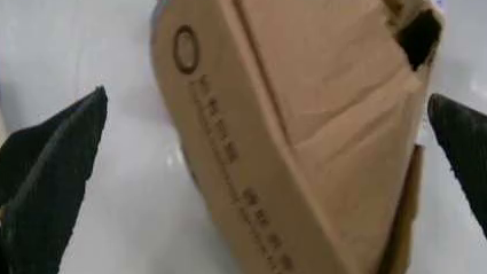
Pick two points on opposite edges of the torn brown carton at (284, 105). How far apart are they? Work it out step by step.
Physical size ≈ 8.6 cm
Endpoints: (158, 84), (418, 128)
Size in pixels = √((418 − 158)² + (128 − 84)²) = 264 px
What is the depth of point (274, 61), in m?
0.103
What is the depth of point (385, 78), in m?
0.111
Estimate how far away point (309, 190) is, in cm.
9.9
